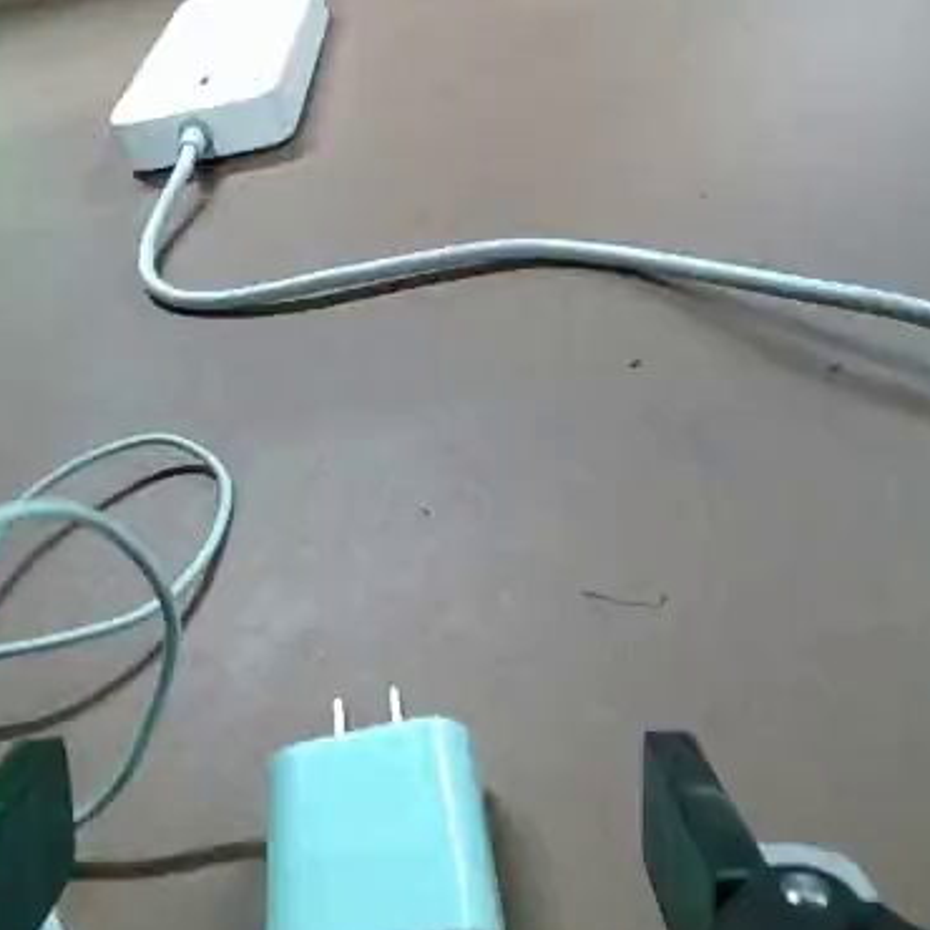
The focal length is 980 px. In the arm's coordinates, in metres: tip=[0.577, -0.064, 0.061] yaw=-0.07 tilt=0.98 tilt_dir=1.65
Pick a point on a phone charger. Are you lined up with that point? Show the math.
Phone charger: pixel (388, 860)
Where the gripper would land, going straight down: (411, 836)
Gap right in the picture ≈ -0.004 m
Gap up in the picture ≈ -0.004 m
Picture right, in the arm's axes = (cos(yaw), sin(yaw)) = (cos(-0.07), sin(-0.07)) = (0.998, -0.070)
Picture up, in the arm's axes = (-sin(yaw), cos(yaw)) = (0.070, 0.998)
Move = gap right × picture right + gap up × picture up = -0.004 × (0.998, -0.070) + (-0.004) × (0.070, 0.998) = (-0.004, -0.004) m
Target = tip + move = (0.577, -0.064) + (-0.004, -0.004) = (0.573, -0.068) m
Distance to move = √((-0.004)² + (-0.004)²) = 0.006 m
Lined up (within 0.02 m)? 0.006 < 0.02, so yes
